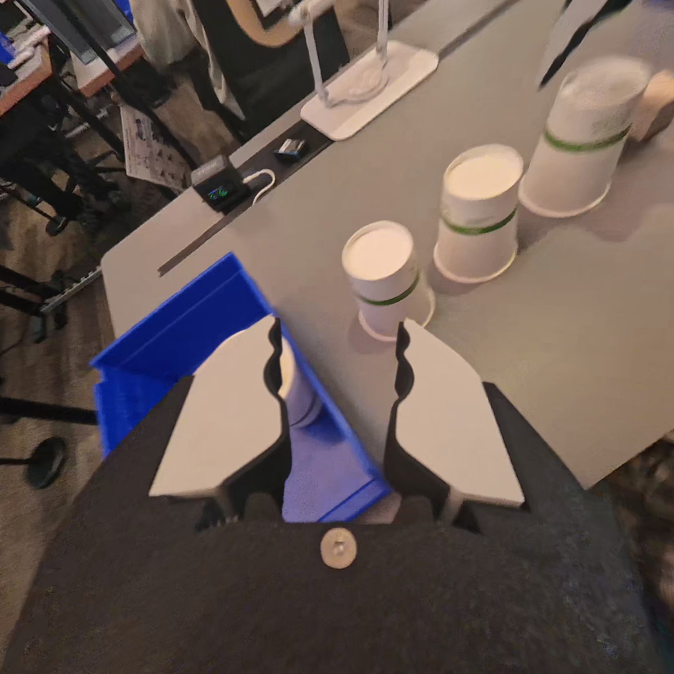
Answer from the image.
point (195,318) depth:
38 cm
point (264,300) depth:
30 cm
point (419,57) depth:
53 cm
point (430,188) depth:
42 cm
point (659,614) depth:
29 cm
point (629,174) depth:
33 cm
